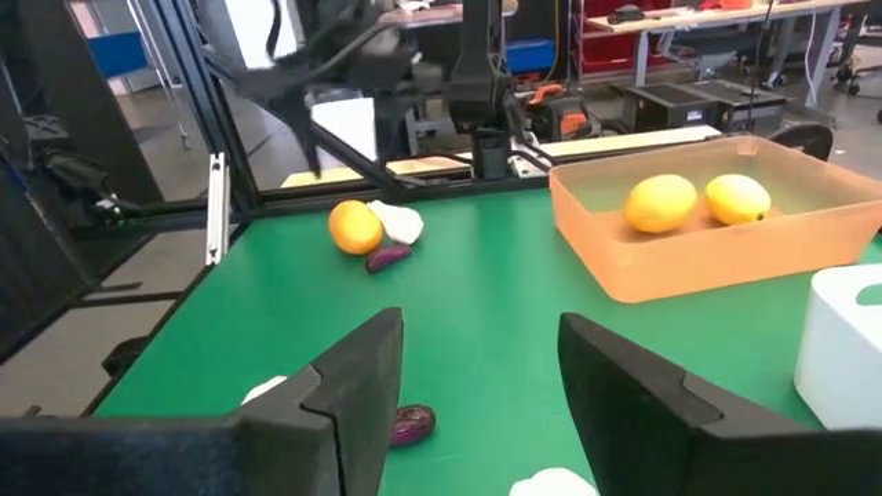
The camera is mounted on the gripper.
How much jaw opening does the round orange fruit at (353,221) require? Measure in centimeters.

7 cm

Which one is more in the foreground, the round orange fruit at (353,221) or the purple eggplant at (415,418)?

the purple eggplant

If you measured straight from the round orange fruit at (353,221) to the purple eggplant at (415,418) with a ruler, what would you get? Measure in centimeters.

28 cm

